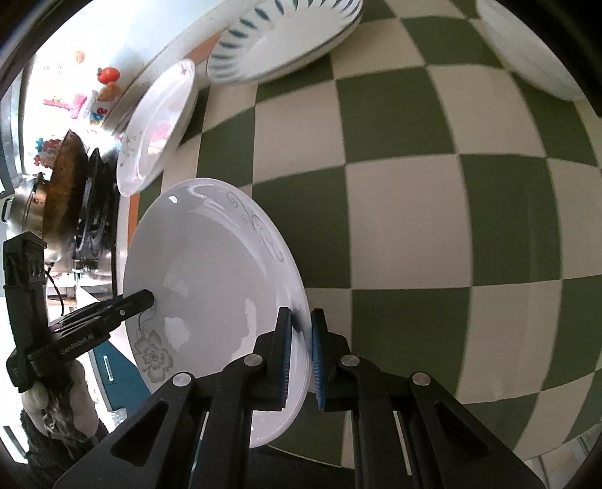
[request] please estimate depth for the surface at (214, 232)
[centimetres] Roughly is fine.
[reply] 16cm or so.
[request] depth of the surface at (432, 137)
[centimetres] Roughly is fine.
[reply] The camera is 10cm from the surface at (432, 137).
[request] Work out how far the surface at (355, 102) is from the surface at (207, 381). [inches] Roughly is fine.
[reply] They're about 7in apart.
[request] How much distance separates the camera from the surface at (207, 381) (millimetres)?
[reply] Roughly 67mm from the viewpoint.
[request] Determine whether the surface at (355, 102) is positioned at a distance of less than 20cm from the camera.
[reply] Yes
